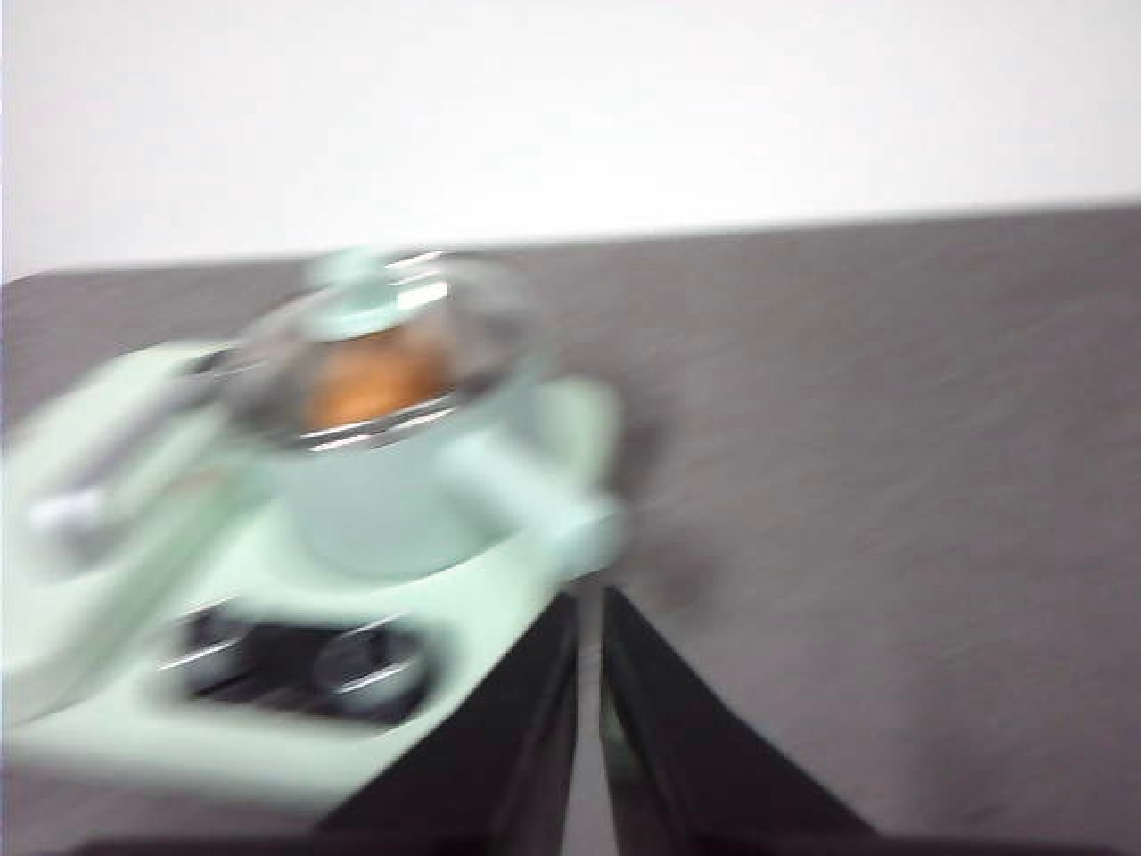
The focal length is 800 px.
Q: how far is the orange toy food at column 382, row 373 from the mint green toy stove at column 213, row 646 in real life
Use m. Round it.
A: About 0.14 metres
